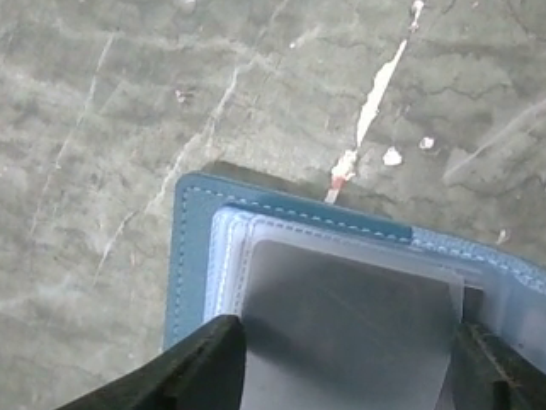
### Estimate the camera's range to pixel x=261, y=225. No need to be exact.
16 cm

### Tell me the distance from the viewpoint to pixel x=420, y=239. No need to be exact.
15 cm

### From this vantage point, how far off is pixel x=227, y=315? No need to be exact.
15 cm

### What's the z-distance of pixel x=490, y=176 from the camera? No need to be exact.
14 cm

### What's the distance from my viewpoint to pixel x=315, y=347? No need to be exact.
16 cm

### how far away is pixel x=489, y=136 from the camera in this shot
No need to be exact.
14 cm

### Need depth of pixel x=181, y=62 from the camera. No need to be exact.
17 cm

